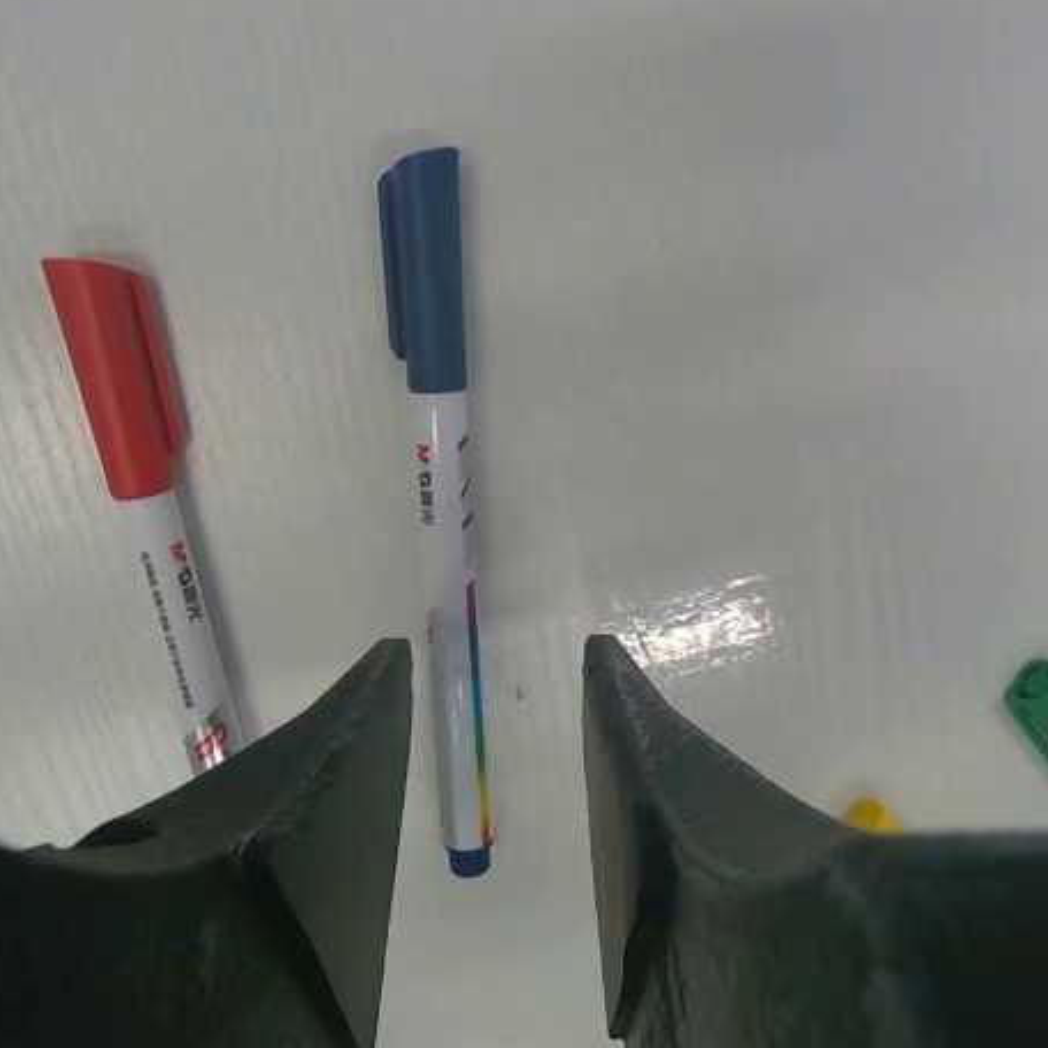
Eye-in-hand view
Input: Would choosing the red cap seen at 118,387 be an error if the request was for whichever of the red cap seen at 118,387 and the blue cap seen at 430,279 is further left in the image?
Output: No
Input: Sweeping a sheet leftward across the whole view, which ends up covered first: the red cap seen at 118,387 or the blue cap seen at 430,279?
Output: The blue cap
